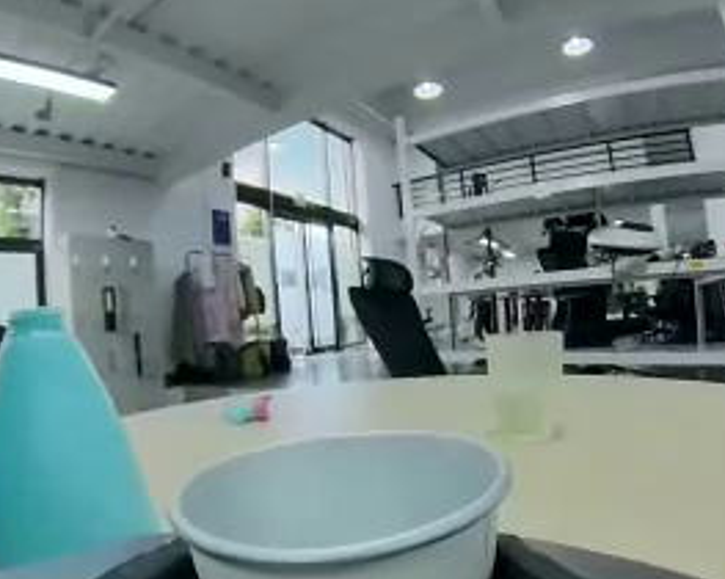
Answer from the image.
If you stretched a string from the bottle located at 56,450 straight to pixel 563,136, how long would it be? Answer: As the crow flies, the bottle located at 56,450 to pixel 563,136 is 8.9 feet.
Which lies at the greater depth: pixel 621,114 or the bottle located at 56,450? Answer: Of pixel 621,114 and the bottle located at 56,450, the more remote from the camera is pixel 621,114.
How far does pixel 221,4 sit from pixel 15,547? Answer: The real-world distance between pixel 15,547 and pixel 221,4 is approximately 9.9 feet.
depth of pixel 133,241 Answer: Pixel 133,241 sits 12.2 feet from the camera.
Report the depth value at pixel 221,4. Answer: Pixel 221,4 sits 7.6 feet from the camera.
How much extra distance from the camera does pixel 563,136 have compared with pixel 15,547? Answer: Pixel 563,136 is farther from the camera than pixel 15,547 by 7.2 feet.
